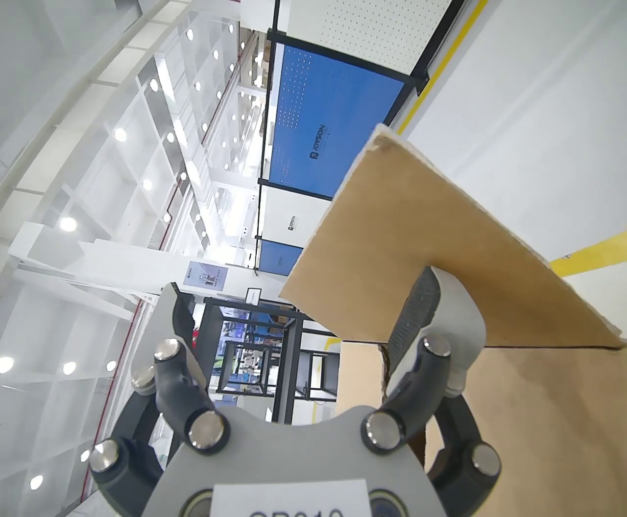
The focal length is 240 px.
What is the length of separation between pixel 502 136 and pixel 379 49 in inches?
45.09

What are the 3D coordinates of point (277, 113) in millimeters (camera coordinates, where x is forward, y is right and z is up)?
(2080, -269, 1368)

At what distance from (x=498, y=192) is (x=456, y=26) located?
127.0cm

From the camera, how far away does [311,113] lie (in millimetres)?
2036

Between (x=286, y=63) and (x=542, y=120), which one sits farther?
(x=286, y=63)

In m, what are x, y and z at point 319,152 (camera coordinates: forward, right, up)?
(2.425, 0.129, 1.157)

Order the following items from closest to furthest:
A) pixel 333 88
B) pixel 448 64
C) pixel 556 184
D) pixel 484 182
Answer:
pixel 556 184
pixel 484 182
pixel 448 64
pixel 333 88

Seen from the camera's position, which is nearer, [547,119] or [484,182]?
[547,119]

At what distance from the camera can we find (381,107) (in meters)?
1.916

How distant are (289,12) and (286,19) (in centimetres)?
4.8

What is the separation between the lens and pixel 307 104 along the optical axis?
77.34 inches

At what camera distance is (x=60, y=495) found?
348.7cm

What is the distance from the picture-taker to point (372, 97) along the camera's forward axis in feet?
6.035

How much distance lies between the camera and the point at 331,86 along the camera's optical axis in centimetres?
179.2

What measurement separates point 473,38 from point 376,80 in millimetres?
679

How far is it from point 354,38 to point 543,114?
132.2 centimetres

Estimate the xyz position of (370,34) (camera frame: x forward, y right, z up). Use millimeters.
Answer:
(1451, 429, 1554)

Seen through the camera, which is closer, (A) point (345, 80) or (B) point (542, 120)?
(B) point (542, 120)

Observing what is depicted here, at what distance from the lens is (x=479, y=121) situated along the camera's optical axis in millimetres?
1114

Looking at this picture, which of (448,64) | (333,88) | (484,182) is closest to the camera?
(484,182)

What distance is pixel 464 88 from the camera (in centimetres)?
123.1

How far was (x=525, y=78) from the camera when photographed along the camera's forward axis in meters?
0.869

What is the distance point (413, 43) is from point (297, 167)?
1.518 metres
